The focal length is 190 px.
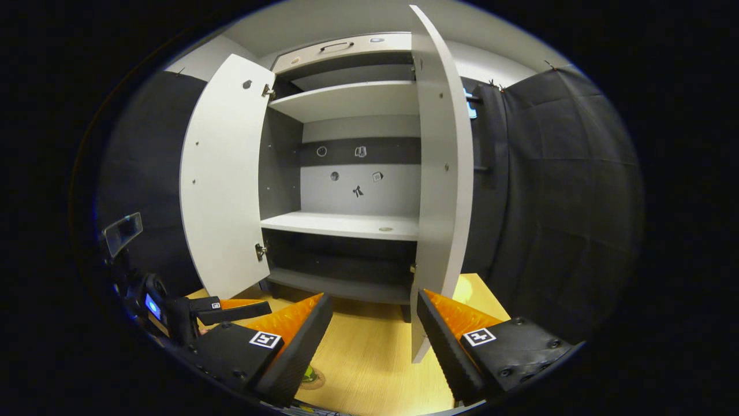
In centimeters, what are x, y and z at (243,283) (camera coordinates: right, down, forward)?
(-38.6, 24.5, 42.3)

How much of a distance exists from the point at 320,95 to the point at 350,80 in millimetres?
239

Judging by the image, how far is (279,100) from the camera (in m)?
0.431

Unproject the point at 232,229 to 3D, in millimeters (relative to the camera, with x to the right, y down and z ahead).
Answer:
(-372, 52, 394)

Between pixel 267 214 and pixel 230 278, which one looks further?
pixel 267 214

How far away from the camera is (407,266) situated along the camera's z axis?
702mm

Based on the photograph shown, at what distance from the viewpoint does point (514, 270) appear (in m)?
0.735

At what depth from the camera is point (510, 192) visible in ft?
2.639

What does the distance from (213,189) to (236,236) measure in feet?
0.532

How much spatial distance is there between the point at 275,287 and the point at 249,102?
0.736 metres

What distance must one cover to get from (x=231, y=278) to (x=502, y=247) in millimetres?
1215

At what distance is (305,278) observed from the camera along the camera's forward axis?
592 mm

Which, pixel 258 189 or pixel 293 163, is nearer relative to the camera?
pixel 258 189

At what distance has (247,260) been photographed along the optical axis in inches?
17.79

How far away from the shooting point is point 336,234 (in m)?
0.462

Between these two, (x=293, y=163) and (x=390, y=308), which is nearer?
(x=390, y=308)

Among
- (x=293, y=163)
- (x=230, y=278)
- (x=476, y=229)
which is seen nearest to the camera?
(x=230, y=278)

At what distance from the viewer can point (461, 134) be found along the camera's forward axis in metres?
0.138

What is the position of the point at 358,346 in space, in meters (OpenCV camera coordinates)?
(-0.033, 0.423, 0.388)

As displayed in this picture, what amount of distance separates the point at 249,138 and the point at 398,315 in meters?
0.773

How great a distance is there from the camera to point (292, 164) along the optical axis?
65.5 cm

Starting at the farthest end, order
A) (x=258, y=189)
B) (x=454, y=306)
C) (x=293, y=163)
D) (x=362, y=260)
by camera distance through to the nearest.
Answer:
(x=362, y=260) > (x=293, y=163) > (x=258, y=189) > (x=454, y=306)

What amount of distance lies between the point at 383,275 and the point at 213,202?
599 mm
